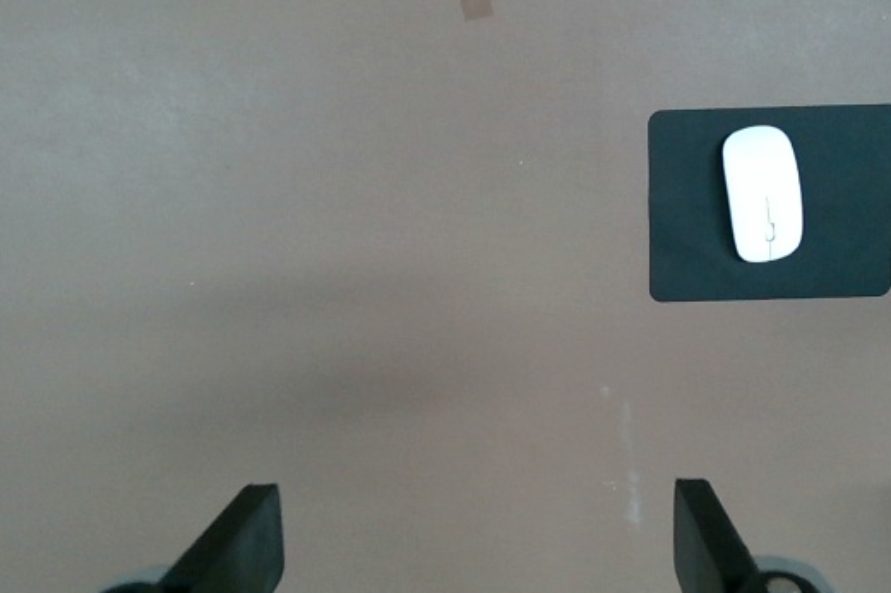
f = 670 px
How wide does the mouse at pixel (x=759, y=156) measure (inches)?
Answer:
2.2 inches
Give me the longest visible dimension of the mouse at pixel (x=759, y=156). [inches]
Answer:
4.4 inches
Let me know the depth of the mouse at pixel (x=759, y=156). [inches]
Answer:
21.2 inches
